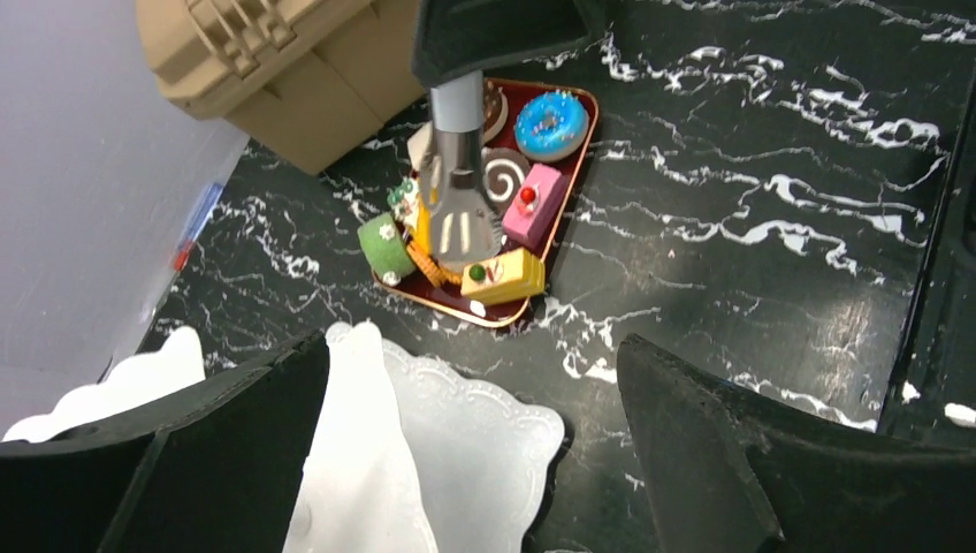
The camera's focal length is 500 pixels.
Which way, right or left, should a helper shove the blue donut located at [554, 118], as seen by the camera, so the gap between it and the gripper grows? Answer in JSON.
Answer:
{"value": "right"}
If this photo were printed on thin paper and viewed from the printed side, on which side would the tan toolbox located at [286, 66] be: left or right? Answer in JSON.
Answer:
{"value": "left"}
